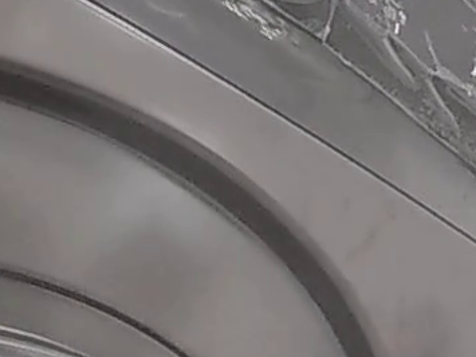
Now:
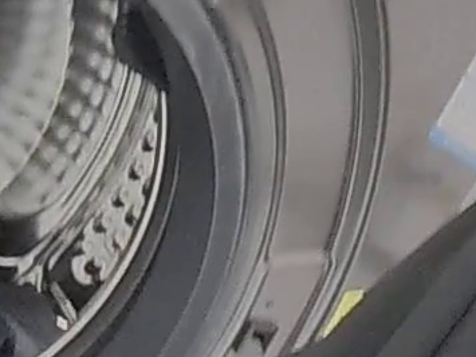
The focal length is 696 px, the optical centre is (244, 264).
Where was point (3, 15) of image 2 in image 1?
out of view
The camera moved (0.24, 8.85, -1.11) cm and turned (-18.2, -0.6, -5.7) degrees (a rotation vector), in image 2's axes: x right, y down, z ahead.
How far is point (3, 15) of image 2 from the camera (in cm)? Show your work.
Same point in image 1: out of view, so can't triangulate
Estimated depth ≈ 49.8 cm
